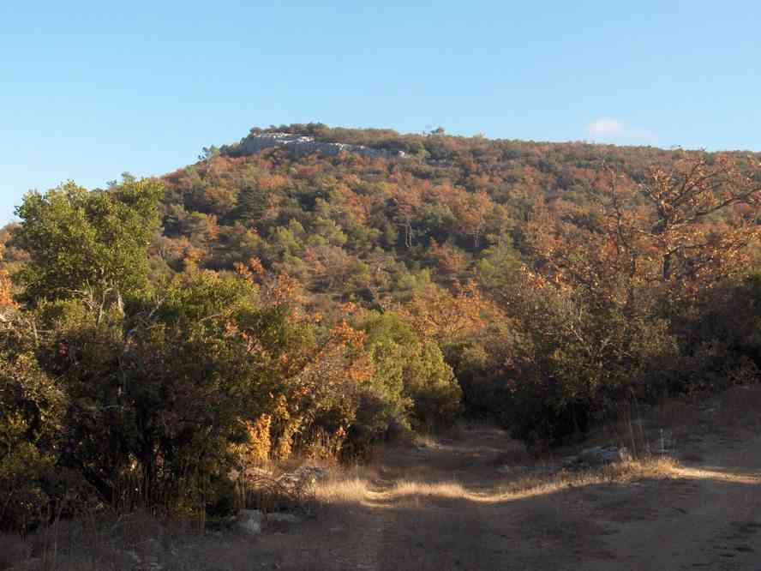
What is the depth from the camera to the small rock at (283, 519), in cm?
1320.0
